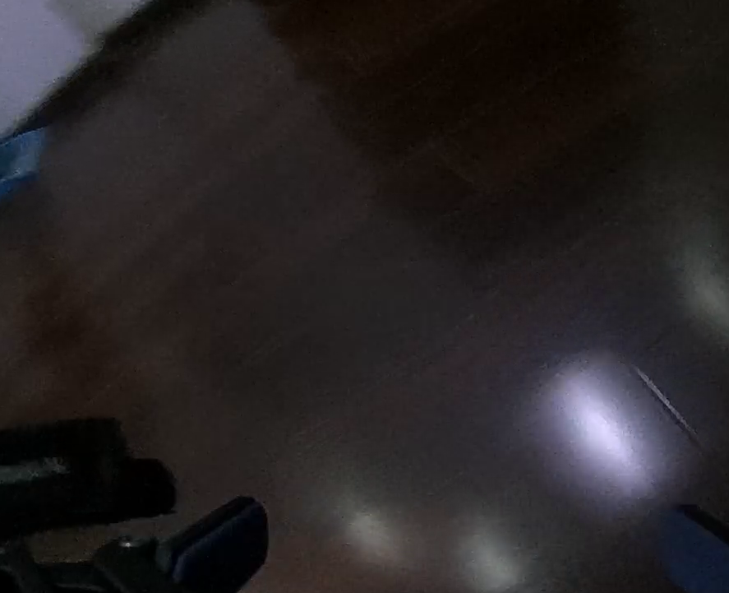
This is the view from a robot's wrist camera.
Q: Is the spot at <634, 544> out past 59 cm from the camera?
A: no
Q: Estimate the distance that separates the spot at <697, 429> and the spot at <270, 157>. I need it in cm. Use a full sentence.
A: Between the spot at <697, 429> and the spot at <270, 157>, the distance is 60.8 cm.
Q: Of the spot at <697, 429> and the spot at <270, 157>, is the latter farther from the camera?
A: yes
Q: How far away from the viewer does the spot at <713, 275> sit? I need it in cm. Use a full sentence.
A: The estimated depth of the spot at <713, 275> from the camera is 43.6 cm.
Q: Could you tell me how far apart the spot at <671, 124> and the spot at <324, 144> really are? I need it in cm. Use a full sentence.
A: The straight-line distance between the spot at <671, 124> and the spot at <324, 144> is 40.7 cm.
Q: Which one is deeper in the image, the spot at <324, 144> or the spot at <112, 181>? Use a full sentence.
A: Depth comparison of the spot at <112, 181> and the spot at <324, 144>: the farther is the spot at <112, 181>.
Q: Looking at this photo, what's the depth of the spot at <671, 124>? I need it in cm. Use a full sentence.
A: The spot at <671, 124> appears at a camera distance of 54.3 cm.
